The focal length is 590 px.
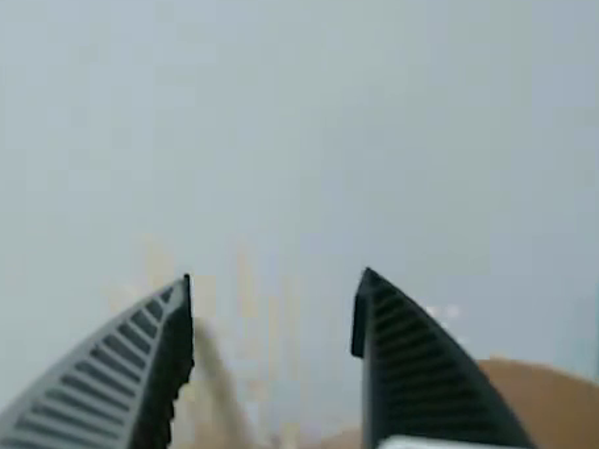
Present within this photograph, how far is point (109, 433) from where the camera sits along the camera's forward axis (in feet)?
0.271

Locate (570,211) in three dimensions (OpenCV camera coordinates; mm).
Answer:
(204, -10, 468)

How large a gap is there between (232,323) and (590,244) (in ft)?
0.934

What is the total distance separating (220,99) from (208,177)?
51 millimetres

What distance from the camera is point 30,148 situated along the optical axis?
34.7 centimetres

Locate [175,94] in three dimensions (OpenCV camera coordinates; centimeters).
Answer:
(-7.6, -8.1, 36.0)

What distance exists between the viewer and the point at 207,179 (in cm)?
38.2

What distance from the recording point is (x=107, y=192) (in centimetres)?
36.7

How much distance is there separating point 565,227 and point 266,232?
234 millimetres

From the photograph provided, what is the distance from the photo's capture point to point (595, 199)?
470mm

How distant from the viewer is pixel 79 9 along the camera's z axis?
0.331 metres

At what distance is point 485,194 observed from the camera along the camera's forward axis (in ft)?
1.455

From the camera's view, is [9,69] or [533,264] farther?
[533,264]

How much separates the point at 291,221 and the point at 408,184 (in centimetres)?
8.8

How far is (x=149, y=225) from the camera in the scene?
1.253 feet

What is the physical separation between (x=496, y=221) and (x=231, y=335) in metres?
0.213

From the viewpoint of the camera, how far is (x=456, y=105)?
1.367 feet

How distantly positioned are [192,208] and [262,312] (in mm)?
92

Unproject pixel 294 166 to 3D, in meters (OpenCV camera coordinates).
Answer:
(-0.003, -0.039, 0.396)
